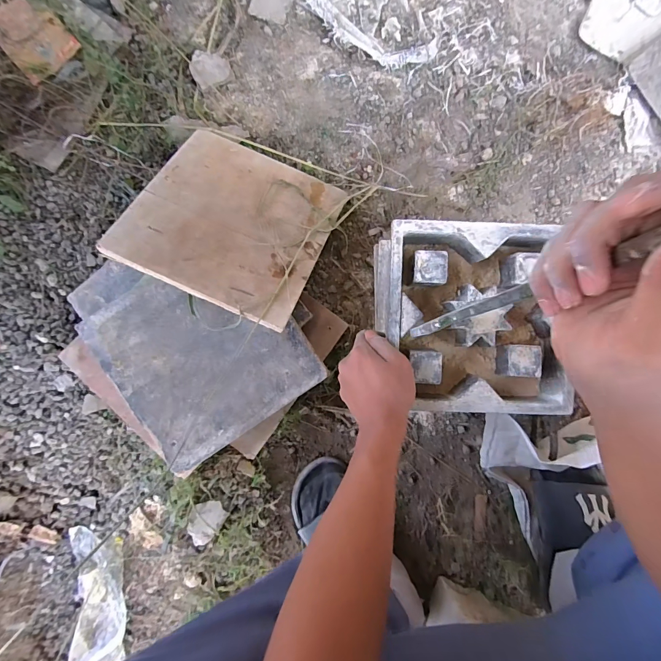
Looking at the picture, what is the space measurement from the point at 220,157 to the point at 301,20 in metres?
0.257

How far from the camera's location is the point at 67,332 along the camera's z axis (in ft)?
1.792

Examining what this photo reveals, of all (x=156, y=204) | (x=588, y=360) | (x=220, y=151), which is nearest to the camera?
(x=588, y=360)

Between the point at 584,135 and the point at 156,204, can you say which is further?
the point at 584,135

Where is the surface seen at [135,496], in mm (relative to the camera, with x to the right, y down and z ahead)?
(-297, 252, 560)

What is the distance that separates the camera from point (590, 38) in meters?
0.546

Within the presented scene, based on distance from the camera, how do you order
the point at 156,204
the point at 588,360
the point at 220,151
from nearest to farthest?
the point at 588,360 < the point at 156,204 < the point at 220,151

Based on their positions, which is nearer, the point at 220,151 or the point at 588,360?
the point at 588,360

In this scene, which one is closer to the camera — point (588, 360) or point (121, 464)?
point (588, 360)

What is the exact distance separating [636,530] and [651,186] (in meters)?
0.245

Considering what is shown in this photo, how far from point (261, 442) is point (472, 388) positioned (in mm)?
313

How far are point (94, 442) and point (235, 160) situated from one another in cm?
47.4

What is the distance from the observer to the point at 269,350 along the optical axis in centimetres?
49.7

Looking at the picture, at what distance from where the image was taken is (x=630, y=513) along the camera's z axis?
0.249 m

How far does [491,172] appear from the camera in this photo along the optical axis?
562mm

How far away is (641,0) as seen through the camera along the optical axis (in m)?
0.552

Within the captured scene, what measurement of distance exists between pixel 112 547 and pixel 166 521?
0.095 m

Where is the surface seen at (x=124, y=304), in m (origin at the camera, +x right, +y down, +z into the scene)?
(-0.279, -0.035, 0.498)

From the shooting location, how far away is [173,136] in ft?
1.783

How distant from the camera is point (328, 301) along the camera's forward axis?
0.570 meters

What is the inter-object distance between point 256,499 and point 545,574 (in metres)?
0.455

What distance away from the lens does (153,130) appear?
0.557 m

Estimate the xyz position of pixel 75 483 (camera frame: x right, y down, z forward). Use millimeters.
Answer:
(-392, 236, 566)
